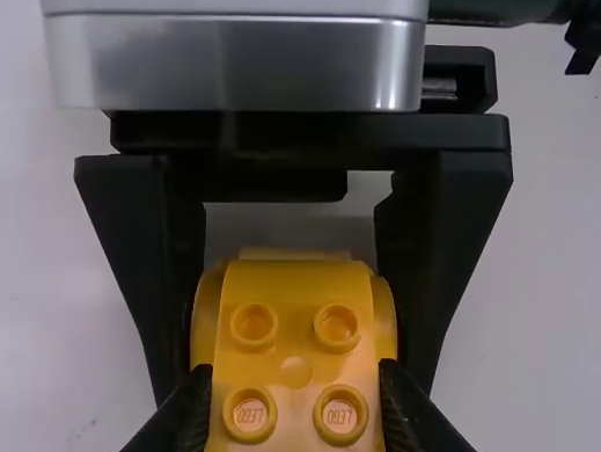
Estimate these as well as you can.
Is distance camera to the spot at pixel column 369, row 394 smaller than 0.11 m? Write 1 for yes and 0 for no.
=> 1
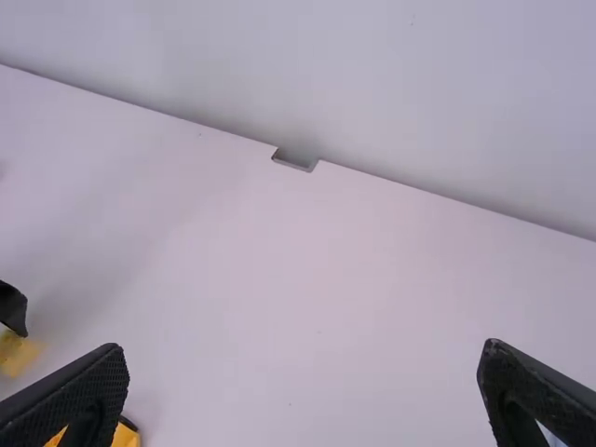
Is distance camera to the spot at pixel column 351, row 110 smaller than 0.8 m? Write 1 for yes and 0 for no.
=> 1
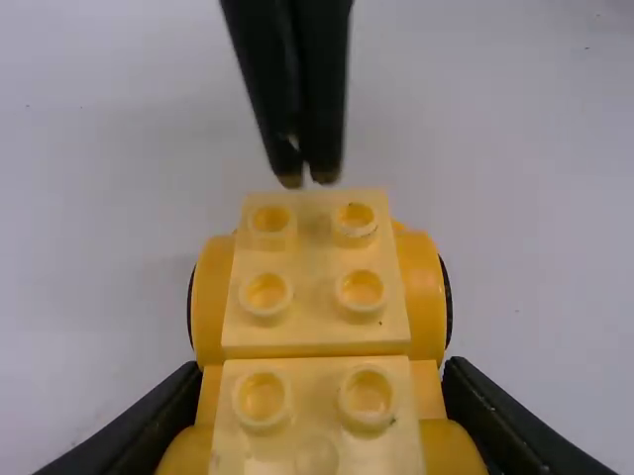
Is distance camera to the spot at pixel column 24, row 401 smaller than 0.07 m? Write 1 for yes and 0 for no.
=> 0
